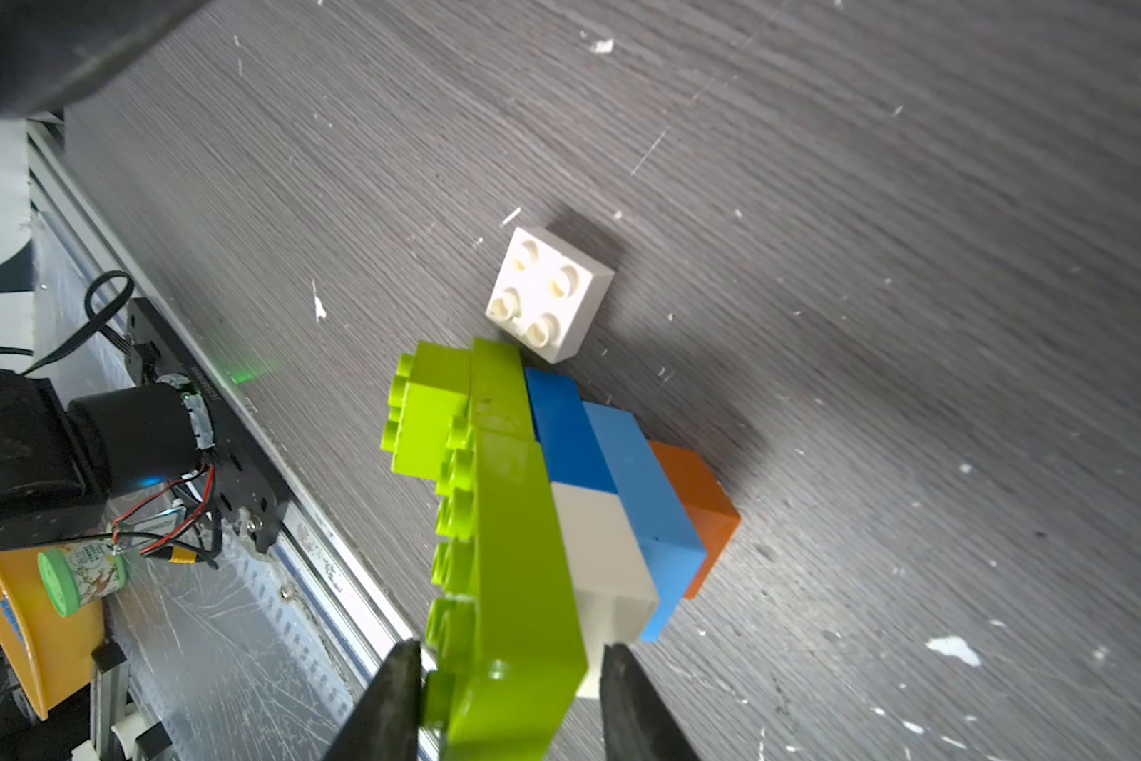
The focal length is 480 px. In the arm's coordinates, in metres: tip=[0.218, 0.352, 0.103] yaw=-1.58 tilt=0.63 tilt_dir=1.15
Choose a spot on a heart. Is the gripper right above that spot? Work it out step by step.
Heart: at (510, 540)
Where the gripper would land: (558, 669)
Gap right in the image ≈ -0.009 m
Gap up in the image ≈ 0.025 m
Image right, in the arm's axes = (cos(yaw), sin(yaw)) = (cos(-1.58), sin(-1.58)) = (-0.009, -1.000)
Image up, in the arm's axes = (-sin(yaw), cos(yaw)) = (1.000, -0.009)
Move = gap right · image right + gap up · image up = -0.009 · (-0.009, -1.000) + 0.025 · (1.000, -0.009) = (0.025, 0.009) m
New position = tip + move = (0.218, 0.352) + (0.025, 0.009) = (0.243, 0.361) m
Length of the move = √(0.025² + 0.009²) = 0.027 m
Lined up (within 0.02 m)? 0.027 ≥ 0.02, so no
